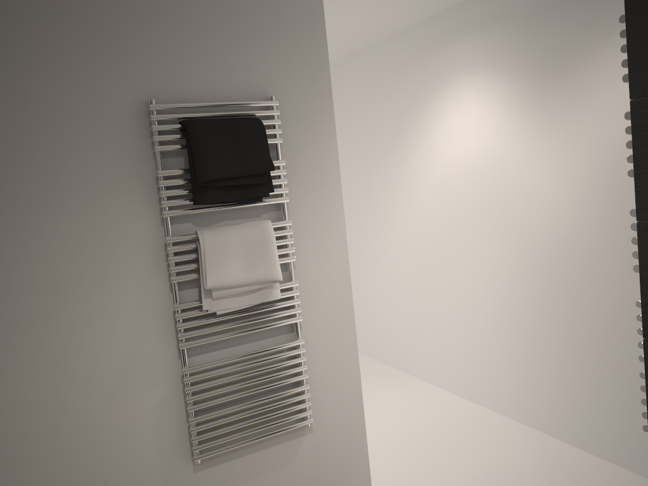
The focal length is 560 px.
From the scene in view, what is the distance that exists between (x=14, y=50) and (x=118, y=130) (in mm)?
374

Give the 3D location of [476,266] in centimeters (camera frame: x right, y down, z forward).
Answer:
(96, 26, 353)

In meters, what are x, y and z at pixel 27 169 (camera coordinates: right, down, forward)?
(-0.92, -0.17, 1.75)

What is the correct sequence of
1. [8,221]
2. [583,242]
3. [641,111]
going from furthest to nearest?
[583,242] → [8,221] → [641,111]

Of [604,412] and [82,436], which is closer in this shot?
[82,436]

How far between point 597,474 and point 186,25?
277cm

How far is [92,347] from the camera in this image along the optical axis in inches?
72.8

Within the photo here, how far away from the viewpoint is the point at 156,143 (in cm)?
191

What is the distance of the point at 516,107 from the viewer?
3.08 m

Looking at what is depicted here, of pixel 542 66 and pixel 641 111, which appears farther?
pixel 542 66

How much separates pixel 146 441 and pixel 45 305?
1.91ft

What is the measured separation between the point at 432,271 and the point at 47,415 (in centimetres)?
271

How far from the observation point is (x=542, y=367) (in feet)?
10.4

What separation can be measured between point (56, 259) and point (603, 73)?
244cm

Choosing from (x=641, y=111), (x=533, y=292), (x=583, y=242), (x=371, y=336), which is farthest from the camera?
(x=371, y=336)

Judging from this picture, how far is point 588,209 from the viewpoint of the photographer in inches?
109

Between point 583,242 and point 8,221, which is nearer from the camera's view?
point 8,221

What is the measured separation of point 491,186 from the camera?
10.9ft

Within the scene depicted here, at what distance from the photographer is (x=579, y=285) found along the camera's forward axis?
287 centimetres

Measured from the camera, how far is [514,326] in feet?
10.9

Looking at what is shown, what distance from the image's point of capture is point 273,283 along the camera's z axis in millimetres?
2047

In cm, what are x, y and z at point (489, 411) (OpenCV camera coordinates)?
(105, 119, 356)

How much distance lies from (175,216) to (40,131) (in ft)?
1.62
